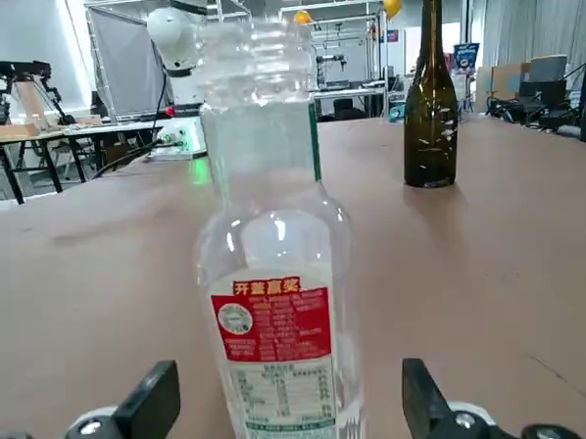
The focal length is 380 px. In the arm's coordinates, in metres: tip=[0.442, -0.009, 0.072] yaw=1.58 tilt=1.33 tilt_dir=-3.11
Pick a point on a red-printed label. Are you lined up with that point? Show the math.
Red-printed label: pixel (272, 321)
Spot straight below the gripper: (294, 360)
Error right in the picture ≈ -0.004 m
Error up in the picture ≈ -0.014 m, after correcting for the viewing angle (in raw pixels, the point is above the landing spot)
Picture right, in the arm's axes = (cos(yaw), sin(yaw)) = (cos(1.58), sin(1.58)) = (-0.009, 1.000)
Picture up, in the arm's axes = (-sin(yaw), cos(yaw)) = (-1.000, -0.009)
Move = error right × picture right + error up × picture up = -0.004 × (-0.009, 1.000) + (-0.014) × (-1.000, -0.009) = (0.014, -0.004) m
New position = tip + move = (0.442, -0.009) + (0.014, -0.004) = (0.456, -0.013) m
Distance to move = √(0.014² + (-0.004)²) = 0.015 m
Lined up (within 0.02 m)? 0.015 < 0.02, so yes
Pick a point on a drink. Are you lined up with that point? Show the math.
Drink: pixel (272, 258)
Spot straight below the gripper: (294, 360)
Error right in the picture ≈ -0.001 m
Error up in the picture ≈ -0.011 m, after correcting for the viewing angle (in raw pixels, the point is above the landing spot)
Picture right, in the arm's axes = (cos(yaw), sin(yaw)) = (cos(1.58), sin(1.58)) = (-0.009, 1.000)
Picture up, in the arm's axes = (-sin(yaw), cos(yaw)) = (-1.000, -0.009)
Move = error right × picture right + error up × picture up = -0.001 × (-0.009, 1.000) + (-0.011) × (-1.000, -0.009) = (0.011, -0.001) m
New position = tip + move = (0.442, -0.009) + (0.011, -0.001) = (0.453, -0.010) m
Distance to move = √(0.011² + (-0.001)²) = 0.011 m
Lined up (within 0.02 m)? 0.011 < 0.02, so yes
